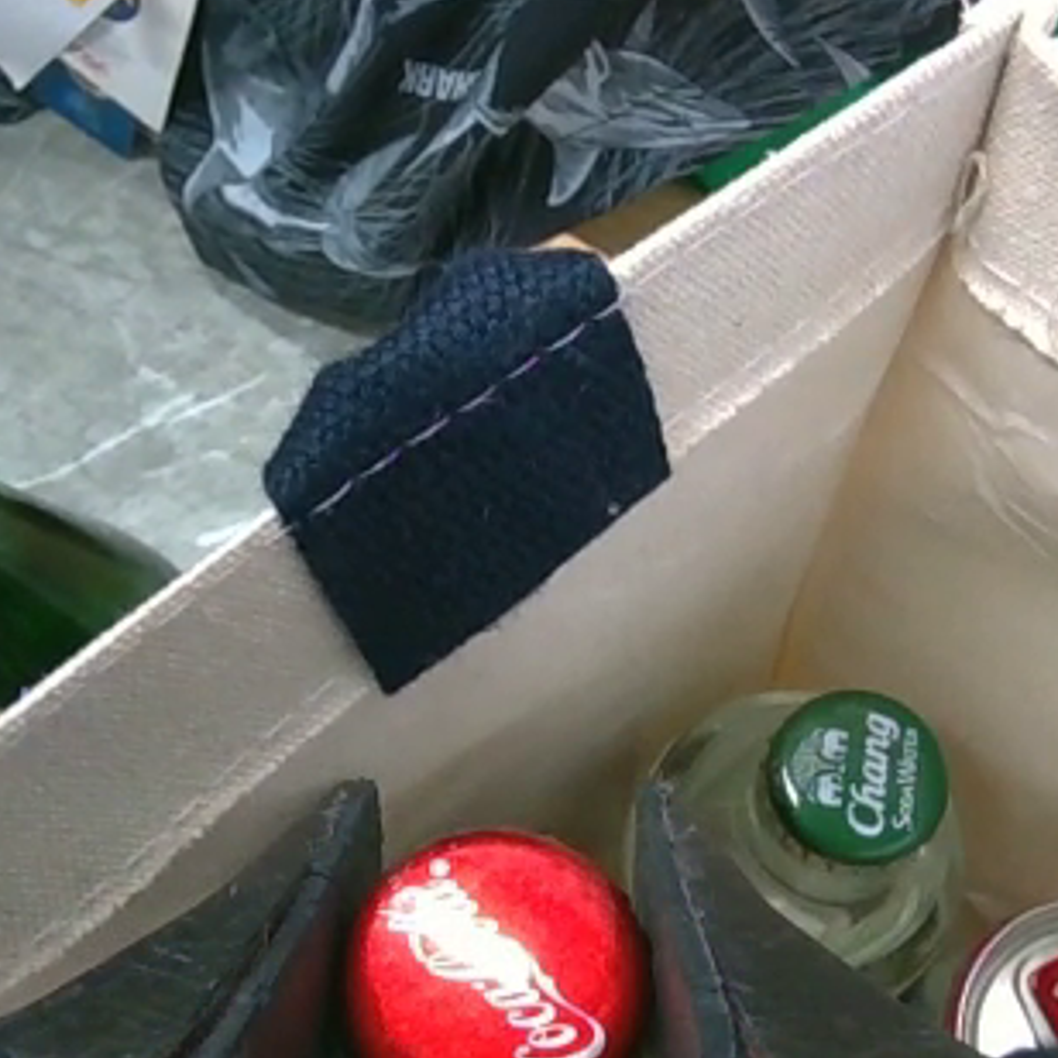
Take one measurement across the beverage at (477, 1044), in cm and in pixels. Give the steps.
Physical span ≈ 2.4 cm
Endpoints: (355, 1044), (637, 1044)
Apparent span = 637 - 355 = 282 px
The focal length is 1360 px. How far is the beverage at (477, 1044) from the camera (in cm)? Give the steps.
Depth = focal length × physical span / apparent span = 1360 × 2.4 / 282 = 11.6 cm
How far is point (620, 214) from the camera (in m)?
0.40
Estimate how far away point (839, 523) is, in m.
0.23
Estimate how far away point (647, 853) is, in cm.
12.8
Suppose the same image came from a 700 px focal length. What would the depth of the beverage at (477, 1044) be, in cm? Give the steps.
Depth = focal length × physical span / apparent span = 700 × 2.4 / 282 = 6.0 cm
